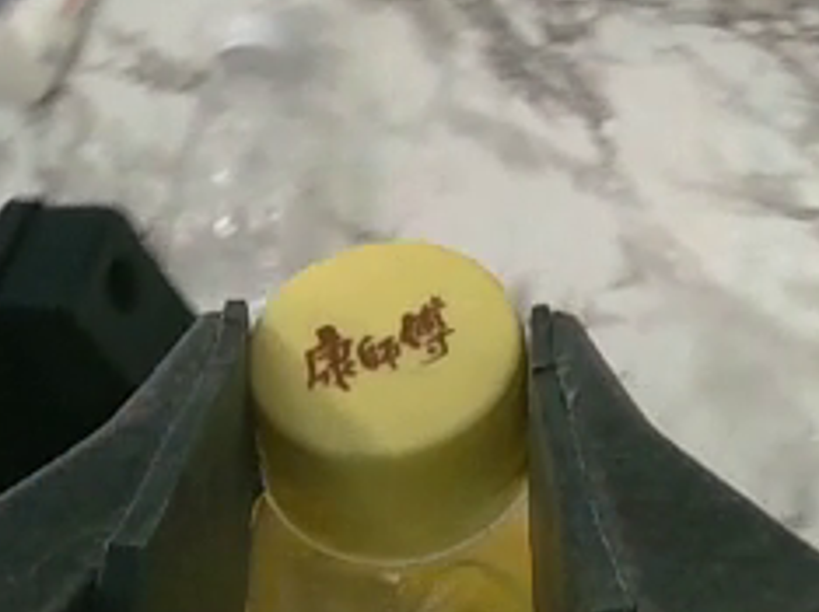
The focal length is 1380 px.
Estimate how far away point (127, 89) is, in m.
0.657
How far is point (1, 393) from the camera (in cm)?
18.5
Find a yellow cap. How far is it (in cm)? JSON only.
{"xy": [390, 351], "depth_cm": 13.6}
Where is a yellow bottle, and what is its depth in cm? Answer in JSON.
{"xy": [390, 599], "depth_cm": 15.4}
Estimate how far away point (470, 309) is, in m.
0.139
